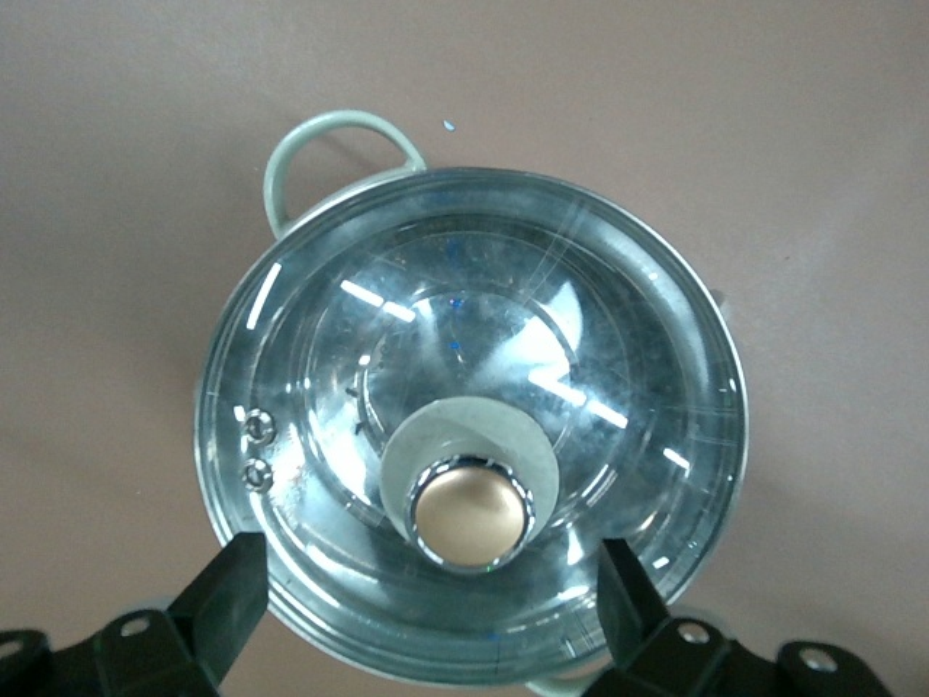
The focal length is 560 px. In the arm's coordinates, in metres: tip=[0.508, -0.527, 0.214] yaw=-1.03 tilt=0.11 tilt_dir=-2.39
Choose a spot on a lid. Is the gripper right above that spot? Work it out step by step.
Lid: at (495, 449)
Going straight down, the gripper lands at: (436, 527)
Error right in the image ≈ 0.021 m
Error up in the image ≈ 0.021 m
Image right, in the arm's axes = (cos(yaw), sin(yaw)) = (cos(-1.03), sin(-1.03)) = (0.515, -0.857)
Image up, in the arm's axes = (-sin(yaw), cos(yaw)) = (0.857, 0.515)
Move = error right × image right + error up × image up = 0.021 × (0.515, -0.857) + 0.021 × (0.857, 0.515) = (0.029, -0.007) m
Target = tip + move = (0.508, -0.527) + (0.029, -0.007) = (0.537, -0.534) m
Length of the move = √(0.029² + (-0.007)²) = 0.030 m
Lined up (within 0.02 m)? 0.030 ≥ 0.02, so no
